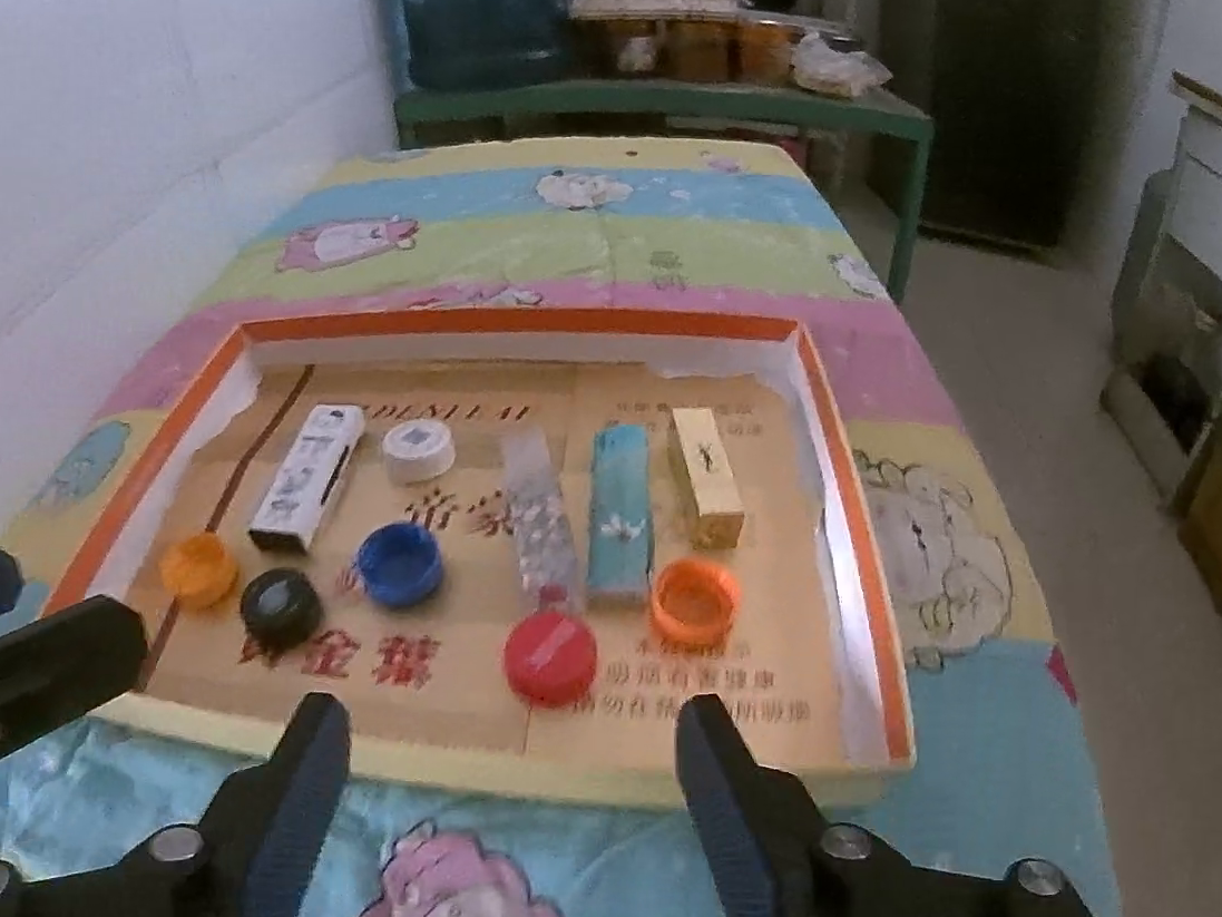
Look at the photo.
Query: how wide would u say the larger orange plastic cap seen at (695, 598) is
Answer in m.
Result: about 0.030 m
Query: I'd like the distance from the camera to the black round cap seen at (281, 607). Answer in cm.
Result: about 23.4 cm
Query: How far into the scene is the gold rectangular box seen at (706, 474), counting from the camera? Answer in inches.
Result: about 9.9 in
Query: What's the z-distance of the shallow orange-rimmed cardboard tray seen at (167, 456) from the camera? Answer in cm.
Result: about 29.2 cm
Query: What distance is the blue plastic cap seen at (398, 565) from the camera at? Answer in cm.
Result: about 25.0 cm
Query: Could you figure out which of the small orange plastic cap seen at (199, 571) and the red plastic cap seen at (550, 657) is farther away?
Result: the small orange plastic cap
